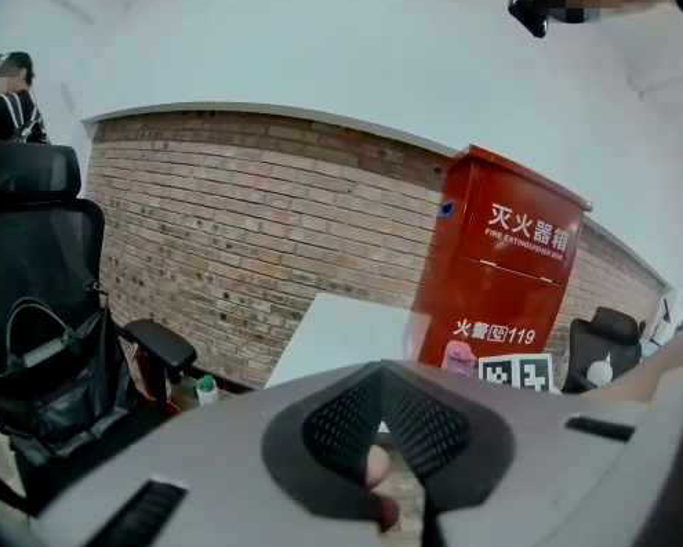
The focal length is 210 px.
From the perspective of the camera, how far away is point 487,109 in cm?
55.1

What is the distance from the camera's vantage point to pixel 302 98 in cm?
62.0

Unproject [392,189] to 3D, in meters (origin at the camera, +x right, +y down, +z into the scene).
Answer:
(0.203, -0.344, 0.795)

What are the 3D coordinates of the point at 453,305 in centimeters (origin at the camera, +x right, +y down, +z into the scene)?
(22.4, 7.0, 38.3)

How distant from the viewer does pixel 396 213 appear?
815mm

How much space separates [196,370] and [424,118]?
172.7 cm

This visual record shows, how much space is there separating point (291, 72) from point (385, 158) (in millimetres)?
507

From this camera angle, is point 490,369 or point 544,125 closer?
point 490,369

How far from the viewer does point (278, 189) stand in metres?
0.839

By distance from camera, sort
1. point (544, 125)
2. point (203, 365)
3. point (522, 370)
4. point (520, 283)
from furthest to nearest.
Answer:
point (203, 365), point (544, 125), point (520, 283), point (522, 370)

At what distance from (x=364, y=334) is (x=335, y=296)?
11.59 inches

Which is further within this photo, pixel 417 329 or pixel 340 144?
pixel 340 144

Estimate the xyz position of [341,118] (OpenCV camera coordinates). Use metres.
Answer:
(-0.018, -0.555, 0.641)

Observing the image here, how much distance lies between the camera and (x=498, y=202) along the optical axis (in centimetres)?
32.4

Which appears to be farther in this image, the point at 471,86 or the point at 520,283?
the point at 471,86

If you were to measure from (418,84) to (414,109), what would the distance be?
0.372 ft

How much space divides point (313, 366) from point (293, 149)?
80.8 centimetres

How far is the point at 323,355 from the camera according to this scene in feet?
1.680

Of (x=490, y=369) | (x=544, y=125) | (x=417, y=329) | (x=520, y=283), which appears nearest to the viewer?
(x=490, y=369)

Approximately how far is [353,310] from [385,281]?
197mm

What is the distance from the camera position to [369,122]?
0.624 meters

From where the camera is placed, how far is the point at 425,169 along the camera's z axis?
0.758m

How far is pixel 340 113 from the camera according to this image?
62.4 centimetres
